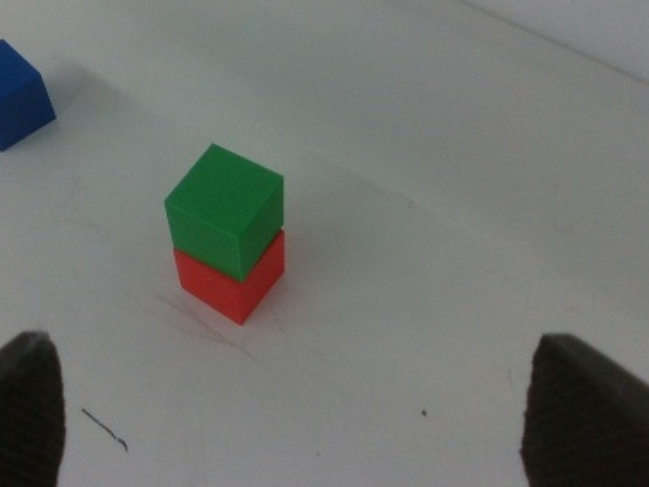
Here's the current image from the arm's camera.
**Before I pick it up, is the green cube wider than 12 cm?**
no

